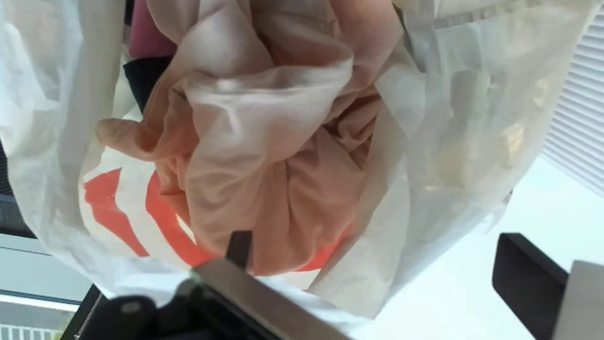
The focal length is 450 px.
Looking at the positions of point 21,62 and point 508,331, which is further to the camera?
point 508,331

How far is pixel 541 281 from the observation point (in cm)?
13.5

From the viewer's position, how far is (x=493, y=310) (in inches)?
19.72

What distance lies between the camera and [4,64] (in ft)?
0.71

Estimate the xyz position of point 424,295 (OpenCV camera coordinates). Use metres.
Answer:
(0.132, 0.135, 0.487)

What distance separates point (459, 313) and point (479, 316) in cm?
2.3

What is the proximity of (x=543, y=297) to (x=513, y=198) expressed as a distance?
1.077 feet

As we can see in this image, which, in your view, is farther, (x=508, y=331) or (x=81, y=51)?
(x=508, y=331)

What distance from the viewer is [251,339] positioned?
0.09m

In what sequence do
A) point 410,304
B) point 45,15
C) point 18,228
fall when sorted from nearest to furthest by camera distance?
1. point 45,15
2. point 410,304
3. point 18,228

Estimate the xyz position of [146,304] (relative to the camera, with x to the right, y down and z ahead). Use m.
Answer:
(-0.036, 0.031, 0.104)

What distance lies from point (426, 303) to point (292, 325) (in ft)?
1.45

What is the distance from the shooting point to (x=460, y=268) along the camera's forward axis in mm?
471

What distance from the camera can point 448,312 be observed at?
1.640ft

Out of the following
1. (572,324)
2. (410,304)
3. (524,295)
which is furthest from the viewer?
(410,304)

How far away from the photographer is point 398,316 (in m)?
0.50

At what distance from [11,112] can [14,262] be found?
54.85 inches

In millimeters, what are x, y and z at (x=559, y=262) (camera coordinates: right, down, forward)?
(261, 94, 464)

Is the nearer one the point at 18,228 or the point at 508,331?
the point at 508,331

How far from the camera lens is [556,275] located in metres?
0.13

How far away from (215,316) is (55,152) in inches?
6.37

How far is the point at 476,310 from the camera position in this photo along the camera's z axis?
499 millimetres

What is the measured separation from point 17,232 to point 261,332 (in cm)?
152.8
